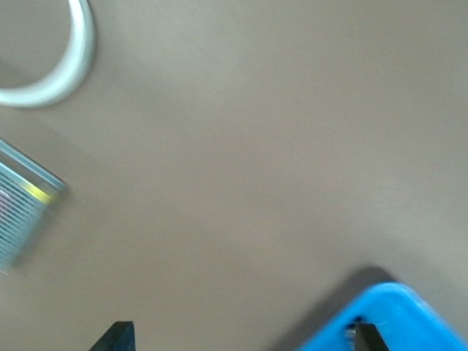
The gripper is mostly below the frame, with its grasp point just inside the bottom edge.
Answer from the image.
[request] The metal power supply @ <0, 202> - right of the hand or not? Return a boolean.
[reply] false
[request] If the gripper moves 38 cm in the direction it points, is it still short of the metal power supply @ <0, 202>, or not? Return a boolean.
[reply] false
